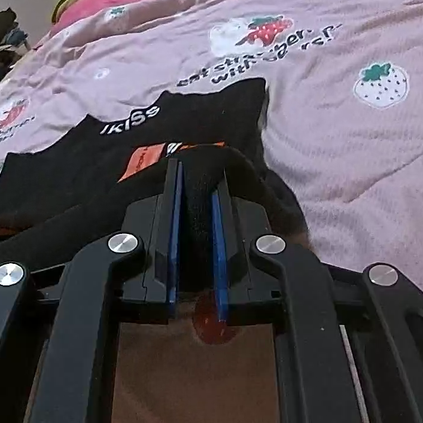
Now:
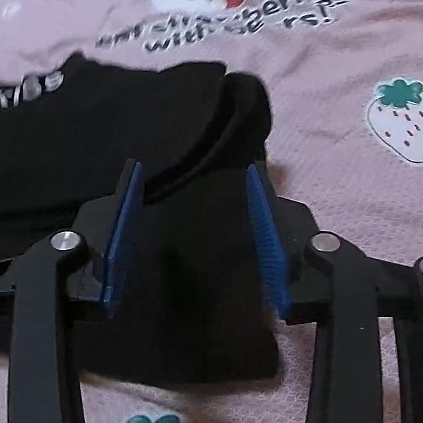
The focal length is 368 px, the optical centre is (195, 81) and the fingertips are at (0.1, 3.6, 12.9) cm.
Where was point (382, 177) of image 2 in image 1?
[362, 118]
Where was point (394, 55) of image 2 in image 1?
[372, 50]
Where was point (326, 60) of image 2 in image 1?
[329, 63]
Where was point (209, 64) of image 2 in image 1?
[253, 79]
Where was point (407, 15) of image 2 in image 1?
[384, 22]
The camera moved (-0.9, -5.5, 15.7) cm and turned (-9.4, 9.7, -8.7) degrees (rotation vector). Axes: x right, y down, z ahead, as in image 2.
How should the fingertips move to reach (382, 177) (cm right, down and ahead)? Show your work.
Same point in image 1: (362, 118)
Lens distortion: significant, but it mostly cancels in the depth
Without the rotation = (362, 118) rotated by (9.4, -9.7, 8.7) degrees = (288, 76)
Parallax in y = 76 - 177 = -101 px
Pixels from centre = 76 - 81 = -5 px
Depth = (focal length * move down - pixels from centre * move ahead) / parallax = (368 * (-5.5) - (-5) * 15.7) / (-101) = (-2024 - (-78.5)) / (-101) = -1945.5 / (-101) = 19.3 cm
Right of the camera ~ 11.2 cm
Down from the camera ~ 5.7 cm
Offset = (right, down, depth) - fingertips = (11.2, 5.7, 19.3) - (0.1, 3.6, 12.9) = (11.1, 2.1, 6.4) cm
If I closed now, would that point be between the fingertips? no
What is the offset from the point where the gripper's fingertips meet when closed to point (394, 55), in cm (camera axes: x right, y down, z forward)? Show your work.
Same point in image 1: (372, 50)
Lens distortion: significant, but it mostly cancels in the depth
Without the rotation = (372, 50) rotated by (9.4, -9.7, 8.7) degrees = (310, 14)
Parallax in x = 310 - 394 = -84 px
Pixels from centre = 310 - 195 = 115 px
Depth = (focal length * move right - pixels from centre * move ahead) / parallax = (368 * (-0.9) - 115 * 15.7) / (-84) = (-331.2 - 1805.5) / (-84) = -2136.7 / (-84) = 25.4 cm
Right of the camera ~ 15.4 cm
Down from the camera ~ -1.9 cm
Offset = (right, down, depth) - fingertips = (15.4, -1.9, 25.4) - (0.1, 3.6, 12.9) = (15.3, -5.5, 12.5) cm
If I closed now, would that point be between the fingertips? no
